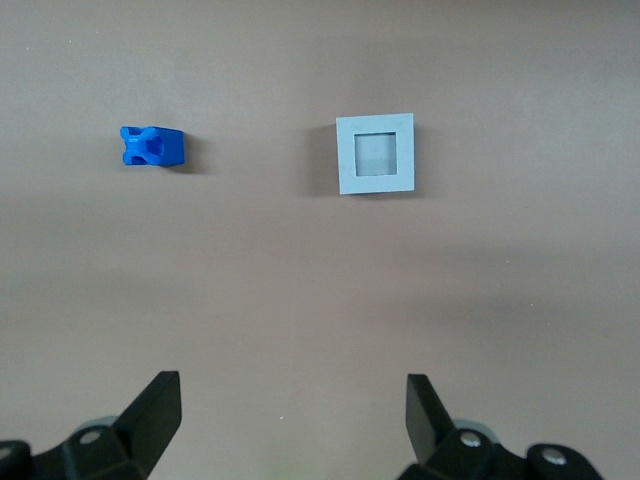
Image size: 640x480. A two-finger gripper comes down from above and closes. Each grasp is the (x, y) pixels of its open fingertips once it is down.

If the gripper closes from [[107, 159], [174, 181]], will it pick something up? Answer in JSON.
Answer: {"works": false, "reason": "slips"}

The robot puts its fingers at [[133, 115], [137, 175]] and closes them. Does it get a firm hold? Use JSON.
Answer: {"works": true}

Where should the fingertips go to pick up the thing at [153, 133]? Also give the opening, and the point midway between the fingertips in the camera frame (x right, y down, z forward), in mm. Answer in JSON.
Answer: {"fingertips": [[139, 115], [139, 175]], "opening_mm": 74, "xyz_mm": [-233, -119, 482]}

